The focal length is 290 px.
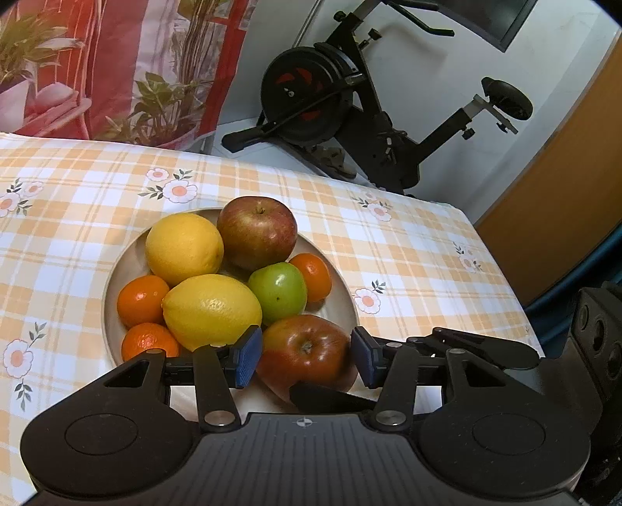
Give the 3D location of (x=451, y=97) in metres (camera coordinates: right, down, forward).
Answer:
(0.660, -0.744, 1.028)

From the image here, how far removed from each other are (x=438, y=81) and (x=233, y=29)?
3.026 feet

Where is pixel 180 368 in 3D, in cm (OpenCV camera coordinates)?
(-4.3, 3.7, 9.0)

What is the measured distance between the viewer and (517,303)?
42.3 cm

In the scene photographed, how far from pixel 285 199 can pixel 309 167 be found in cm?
109.9

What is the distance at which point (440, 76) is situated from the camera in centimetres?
100.1

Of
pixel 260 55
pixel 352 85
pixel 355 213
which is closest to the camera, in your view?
pixel 355 213

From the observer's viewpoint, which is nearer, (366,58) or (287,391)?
(287,391)

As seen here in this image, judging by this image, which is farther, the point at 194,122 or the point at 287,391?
the point at 194,122

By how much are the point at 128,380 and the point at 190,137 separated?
2.950 ft

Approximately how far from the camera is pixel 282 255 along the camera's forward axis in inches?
8.98

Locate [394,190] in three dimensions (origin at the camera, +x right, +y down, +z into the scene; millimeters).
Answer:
(381, -308, 1166)

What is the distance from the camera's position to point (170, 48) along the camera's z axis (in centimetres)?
48.7

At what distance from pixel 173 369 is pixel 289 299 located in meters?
0.119

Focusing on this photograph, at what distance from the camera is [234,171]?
34.5 cm

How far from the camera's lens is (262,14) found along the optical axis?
0.932 metres

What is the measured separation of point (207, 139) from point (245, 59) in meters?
0.539

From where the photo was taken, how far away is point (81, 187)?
23.7cm

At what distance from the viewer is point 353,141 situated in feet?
3.819

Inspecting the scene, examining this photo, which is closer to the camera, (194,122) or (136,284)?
(136,284)

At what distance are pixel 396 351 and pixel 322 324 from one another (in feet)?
0.202

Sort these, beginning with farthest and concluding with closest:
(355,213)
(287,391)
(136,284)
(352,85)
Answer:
(352,85)
(355,213)
(136,284)
(287,391)

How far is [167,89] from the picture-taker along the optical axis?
0.579 metres
